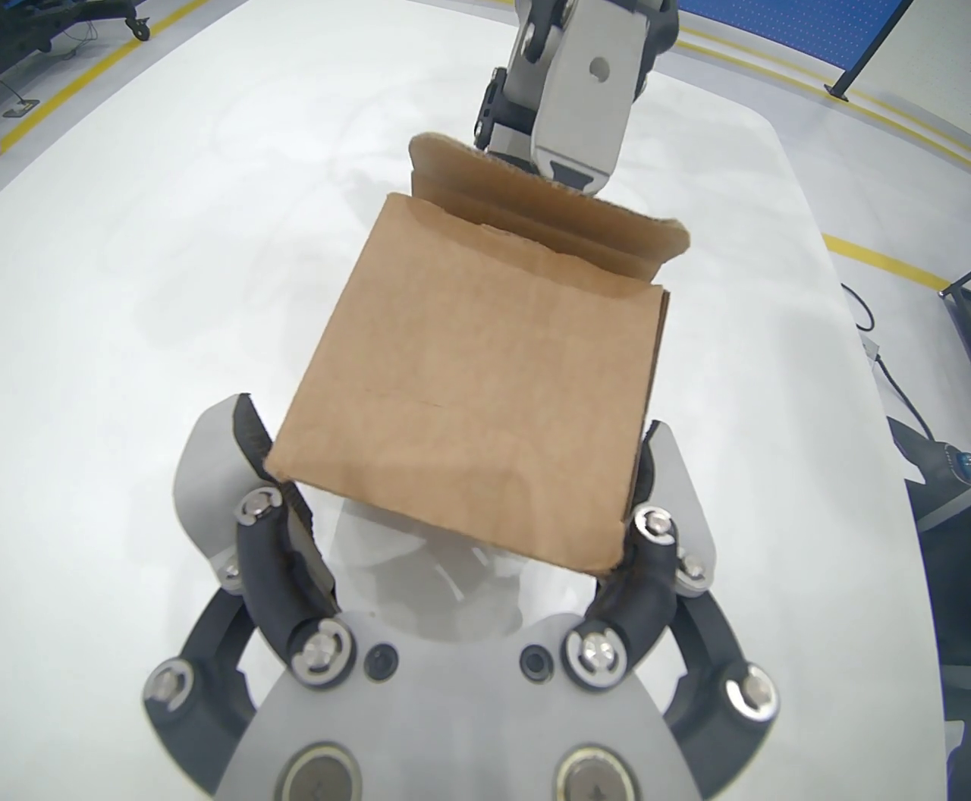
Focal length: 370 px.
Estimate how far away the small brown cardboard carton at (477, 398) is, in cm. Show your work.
True size ≈ 8.4 cm
Edge pixels: (438, 527), (546, 180)
Size in the image = sqrt((546 - 438)^2 + (527 - 180)^2) = 363 px
Depth = focal length * true size / size in the image = 370 * 8.4 / 363 = 8.6 cm
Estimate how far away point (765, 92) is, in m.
1.787
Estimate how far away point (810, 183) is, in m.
1.421
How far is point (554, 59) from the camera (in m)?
0.087
